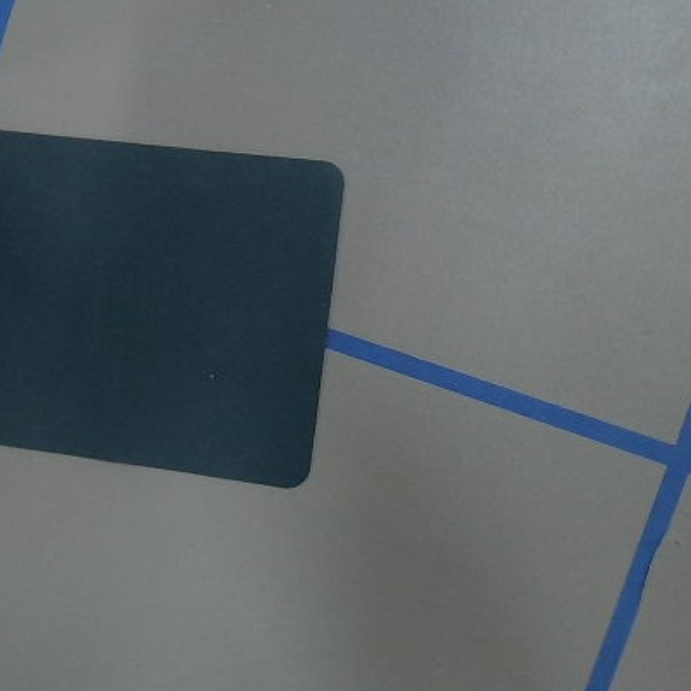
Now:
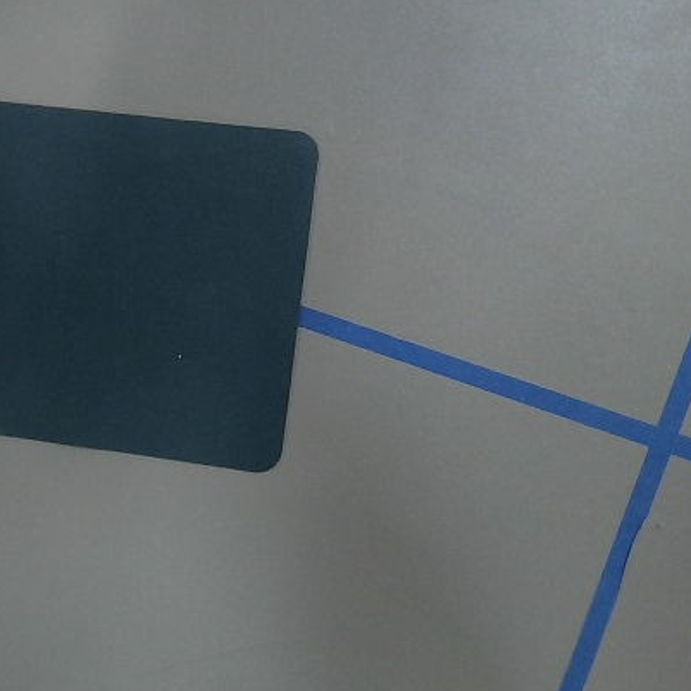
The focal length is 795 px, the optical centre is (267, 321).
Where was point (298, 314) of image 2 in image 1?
[326, 336]
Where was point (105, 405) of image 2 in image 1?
[141, 423]
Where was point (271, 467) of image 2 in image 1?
[300, 483]
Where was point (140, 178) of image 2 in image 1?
[174, 206]
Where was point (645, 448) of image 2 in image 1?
[663, 467]
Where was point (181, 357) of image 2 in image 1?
[213, 377]
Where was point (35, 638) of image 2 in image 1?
[73, 646]
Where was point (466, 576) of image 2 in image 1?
[488, 590]
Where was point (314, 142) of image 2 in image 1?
[340, 171]
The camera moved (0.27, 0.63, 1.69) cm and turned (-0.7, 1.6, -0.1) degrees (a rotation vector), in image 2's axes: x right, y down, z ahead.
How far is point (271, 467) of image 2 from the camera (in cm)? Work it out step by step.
Match in image 1: (300, 483)
Lens distortion: small
Without the rotation = (300, 483) rotated by (0.7, -1.6, 0.1) degrees = (277, 473)
Disparity in x = 277 − 271 = 6 px, too small to triangulate
Depth by eye ≈ 38.3 cm
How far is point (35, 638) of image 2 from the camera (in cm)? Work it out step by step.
Match in image 1: (73, 646)
Lens distortion: small
Without the rotation = (73, 646) rotated by (0.7, -1.6, 0.1) degrees = (50, 637)
Disparity in x = 50 − 35 = 15 px
Pixels from centre = 50 − 267 = -217 px
Depth = (focal length × move right − pixels from centre × move ahead) / disparity = (795 × 0.27 − (-217) × 1.69) / 15 = (214.65 − (-366.73)) / 15 = 581.38 / 15 = 38.8 cm
